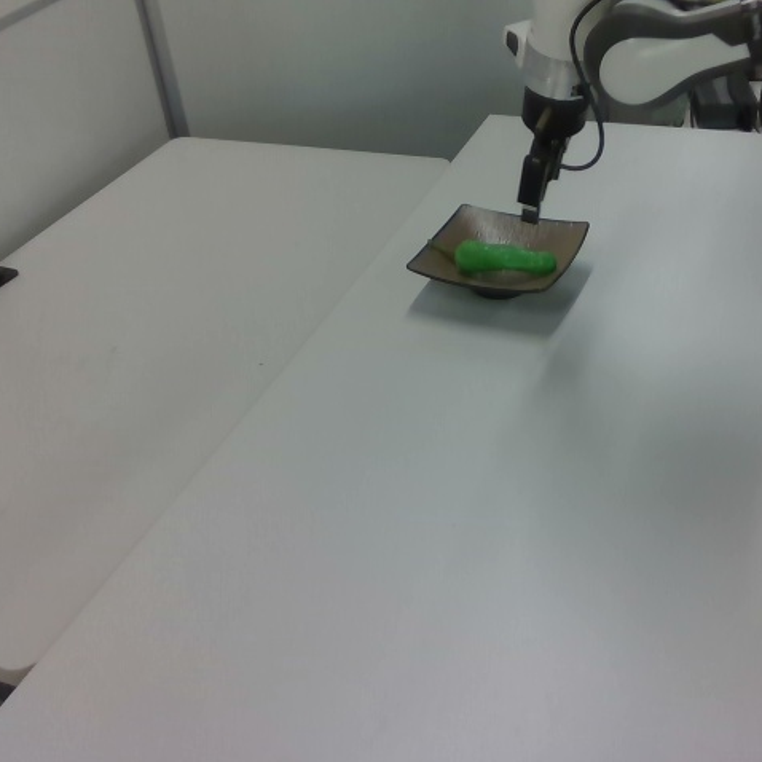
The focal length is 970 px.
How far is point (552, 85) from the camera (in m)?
1.044
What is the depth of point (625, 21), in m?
0.896
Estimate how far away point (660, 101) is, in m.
0.934
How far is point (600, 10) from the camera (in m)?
0.980
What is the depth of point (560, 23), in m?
0.990
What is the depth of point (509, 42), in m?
1.104
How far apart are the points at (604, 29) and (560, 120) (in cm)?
17.7
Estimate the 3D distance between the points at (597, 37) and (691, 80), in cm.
9.7
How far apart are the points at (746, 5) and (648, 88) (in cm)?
10.9
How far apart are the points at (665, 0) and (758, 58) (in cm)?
10.6
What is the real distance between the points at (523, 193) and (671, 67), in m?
0.271
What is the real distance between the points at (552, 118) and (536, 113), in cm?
1.9
